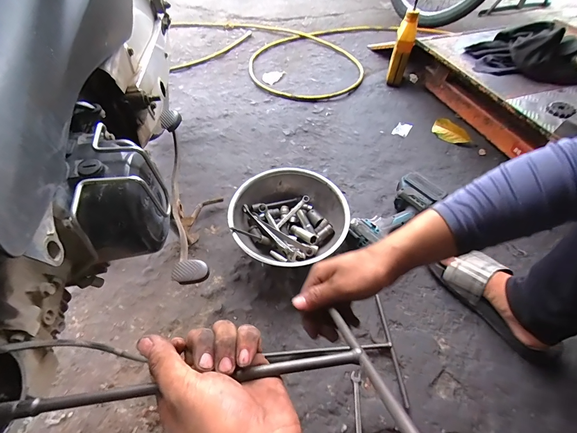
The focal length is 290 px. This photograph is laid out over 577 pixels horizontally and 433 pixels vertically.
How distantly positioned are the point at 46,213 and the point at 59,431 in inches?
17.94

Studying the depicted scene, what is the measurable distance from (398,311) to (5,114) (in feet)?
2.072

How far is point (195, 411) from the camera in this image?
0.584ft

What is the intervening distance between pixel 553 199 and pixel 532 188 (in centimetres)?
2.0

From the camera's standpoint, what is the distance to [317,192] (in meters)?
0.734

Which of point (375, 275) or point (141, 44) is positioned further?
point (141, 44)

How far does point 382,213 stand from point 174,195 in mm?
523

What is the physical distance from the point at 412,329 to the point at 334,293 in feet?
1.148

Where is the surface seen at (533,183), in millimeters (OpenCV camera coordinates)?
(254, -35, 299)

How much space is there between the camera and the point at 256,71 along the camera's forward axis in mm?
1220

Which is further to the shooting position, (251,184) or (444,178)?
(444,178)

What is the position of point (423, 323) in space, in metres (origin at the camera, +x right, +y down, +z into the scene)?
(0.269, 0.213, 0.575)

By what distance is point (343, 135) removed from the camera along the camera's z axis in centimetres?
94.6

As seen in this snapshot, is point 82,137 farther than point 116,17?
No

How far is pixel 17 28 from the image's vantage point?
24.6 cm

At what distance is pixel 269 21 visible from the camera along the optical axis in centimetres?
152.6

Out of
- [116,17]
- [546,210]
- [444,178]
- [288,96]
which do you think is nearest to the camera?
[546,210]

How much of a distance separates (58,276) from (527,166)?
0.508 metres

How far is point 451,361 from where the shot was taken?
20.85 inches

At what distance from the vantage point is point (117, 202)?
0.979ft

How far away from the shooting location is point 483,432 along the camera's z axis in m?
0.467

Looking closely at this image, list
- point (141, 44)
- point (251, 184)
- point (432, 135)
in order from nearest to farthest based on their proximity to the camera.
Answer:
point (141, 44), point (251, 184), point (432, 135)

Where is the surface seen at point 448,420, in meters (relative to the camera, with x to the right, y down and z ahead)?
(0.261, 0.332, 0.471)
